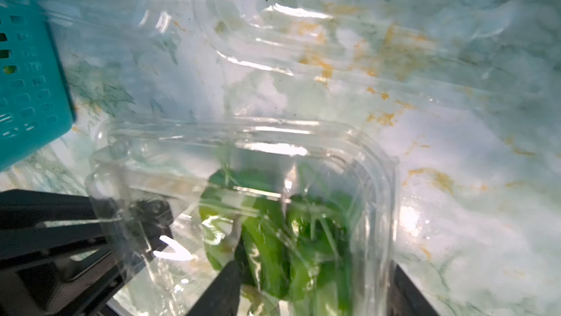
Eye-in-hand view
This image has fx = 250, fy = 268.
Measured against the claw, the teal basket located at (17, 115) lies left.
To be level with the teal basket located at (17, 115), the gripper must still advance 4 inches.
